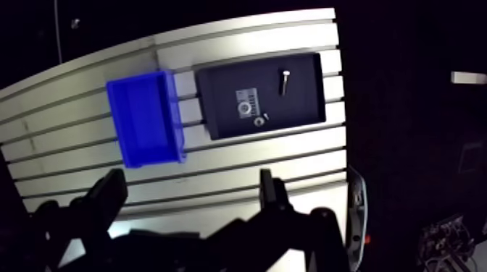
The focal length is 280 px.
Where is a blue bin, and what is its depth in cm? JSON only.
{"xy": [143, 95], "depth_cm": 47.9}
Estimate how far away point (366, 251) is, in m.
1.893
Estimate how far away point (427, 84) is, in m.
1.472
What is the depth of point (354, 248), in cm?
60.2
